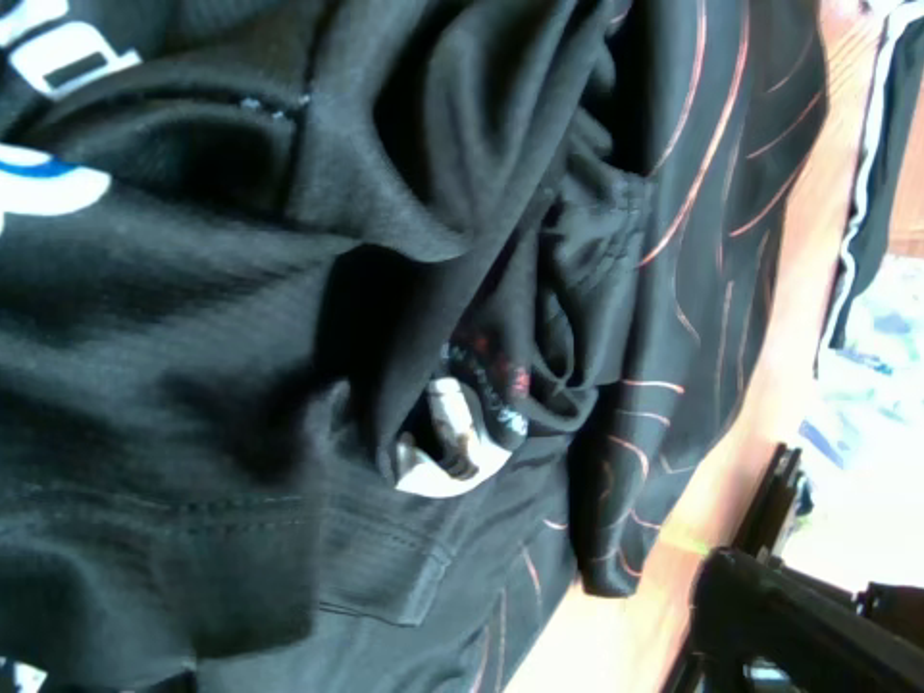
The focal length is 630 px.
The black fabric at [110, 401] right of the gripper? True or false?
false
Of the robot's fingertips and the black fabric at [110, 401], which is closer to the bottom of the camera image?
the robot's fingertips
